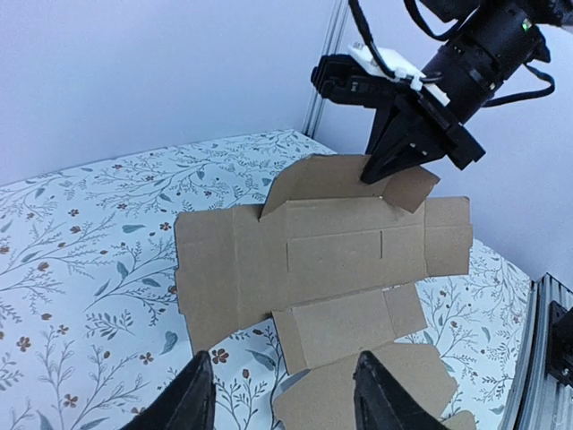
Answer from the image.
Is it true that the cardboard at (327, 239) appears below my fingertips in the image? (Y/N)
N.
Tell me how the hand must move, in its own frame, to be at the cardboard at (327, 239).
Right 4.0cm / down 5.8cm / forward 18.6cm.
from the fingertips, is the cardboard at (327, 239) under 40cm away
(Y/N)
Y.
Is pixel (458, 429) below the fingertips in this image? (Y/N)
Y.
